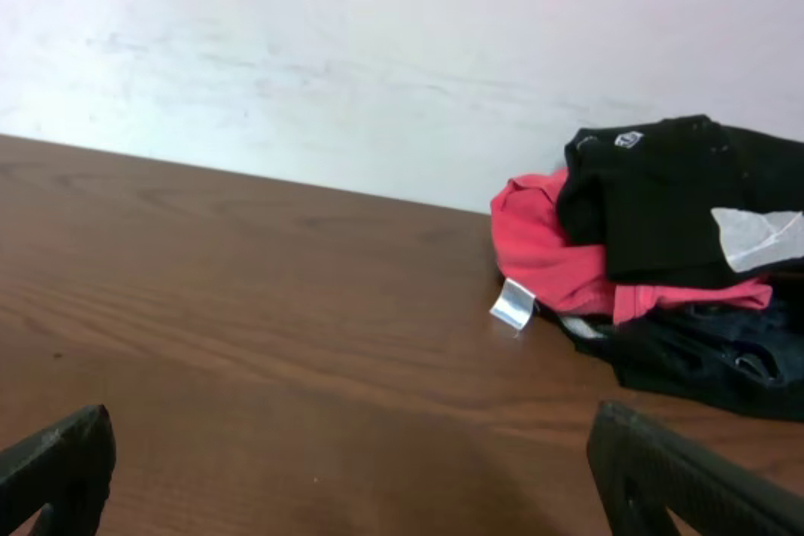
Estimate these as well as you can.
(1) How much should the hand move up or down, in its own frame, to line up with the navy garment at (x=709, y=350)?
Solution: 124 millimeters down
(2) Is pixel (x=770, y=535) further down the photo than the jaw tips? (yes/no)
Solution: yes
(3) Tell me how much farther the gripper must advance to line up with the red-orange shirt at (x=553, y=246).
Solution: 310 millimeters
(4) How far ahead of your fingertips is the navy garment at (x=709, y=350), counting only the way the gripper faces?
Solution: 214 millimeters
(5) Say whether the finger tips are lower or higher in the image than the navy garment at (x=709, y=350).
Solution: lower
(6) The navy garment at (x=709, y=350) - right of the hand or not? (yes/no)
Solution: yes
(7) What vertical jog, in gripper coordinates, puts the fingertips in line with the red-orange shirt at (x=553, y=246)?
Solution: 84 millimeters down
